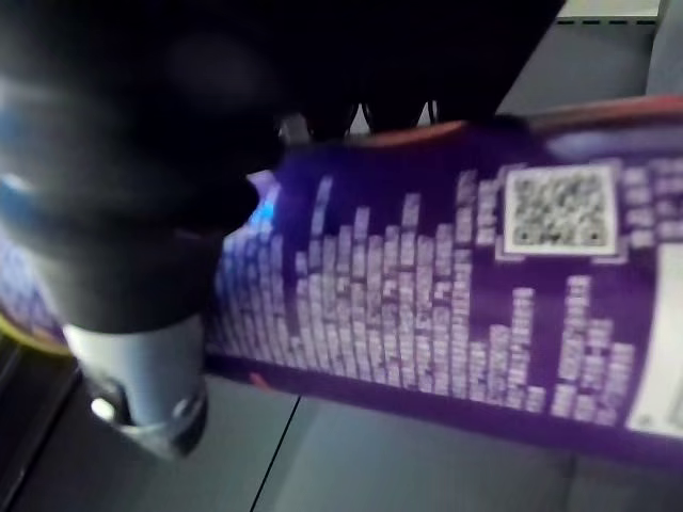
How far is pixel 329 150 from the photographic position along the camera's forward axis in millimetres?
72

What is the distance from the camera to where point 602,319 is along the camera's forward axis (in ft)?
0.159

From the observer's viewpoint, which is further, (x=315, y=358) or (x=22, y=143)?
(x=315, y=358)

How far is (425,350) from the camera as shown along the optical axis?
0.061m

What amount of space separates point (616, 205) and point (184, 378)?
0.288 feet

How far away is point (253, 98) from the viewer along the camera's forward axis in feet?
0.162

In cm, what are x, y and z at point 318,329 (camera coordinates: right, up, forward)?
(-0.3, -1.2, 6.7)

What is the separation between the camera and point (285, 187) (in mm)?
72

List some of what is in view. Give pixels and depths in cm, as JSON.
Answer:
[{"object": "purple chips can", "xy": [426, 310], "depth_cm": 5.9}]

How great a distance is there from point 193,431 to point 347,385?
42mm

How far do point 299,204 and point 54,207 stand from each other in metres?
0.041

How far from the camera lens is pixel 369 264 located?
0.062 m

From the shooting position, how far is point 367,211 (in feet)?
0.212

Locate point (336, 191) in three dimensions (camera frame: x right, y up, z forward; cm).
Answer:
(0.1, 1.6, 6.8)

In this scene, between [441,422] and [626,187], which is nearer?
[626,187]

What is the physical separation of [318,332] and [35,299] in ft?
0.283

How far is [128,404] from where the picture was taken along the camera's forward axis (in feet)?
0.236

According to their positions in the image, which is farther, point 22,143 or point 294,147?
point 294,147
